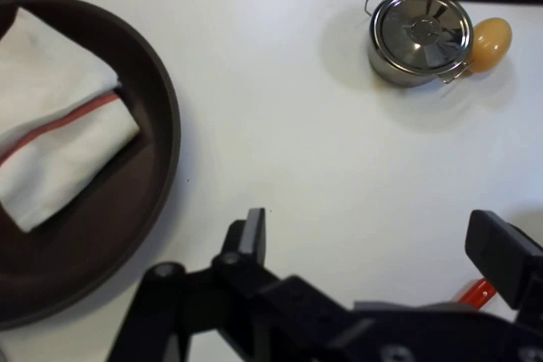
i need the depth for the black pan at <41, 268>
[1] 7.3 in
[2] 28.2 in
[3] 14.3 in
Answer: [3] 14.3 in
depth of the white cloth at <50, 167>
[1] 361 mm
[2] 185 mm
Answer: [1] 361 mm
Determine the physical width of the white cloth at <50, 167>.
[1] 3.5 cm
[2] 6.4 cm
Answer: [2] 6.4 cm
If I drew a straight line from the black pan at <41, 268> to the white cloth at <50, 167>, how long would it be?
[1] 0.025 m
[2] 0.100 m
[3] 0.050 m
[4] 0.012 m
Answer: [2] 0.100 m
